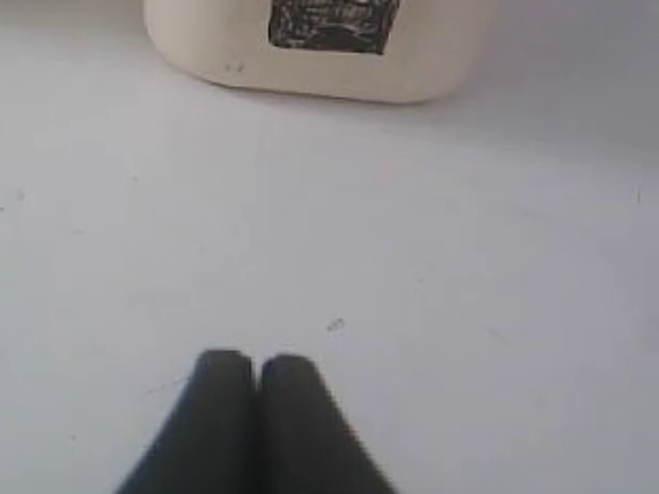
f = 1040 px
How much deeper does the point at [554, 51] sit in the image than the point at [322, 47]?
122mm
How much deeper does the point at [334, 146] sit in the image than the point at [442, 438]?
121mm
camera to the point at [497, 446] distance pls
348mm
Depth to the point at [43, 355], please.
346mm
Compute the depth of the point at [486, 459] in camera coordinates.
343mm
Compute the norm of the vector from the point at [486, 459] to the point at [322, 47].
193mm
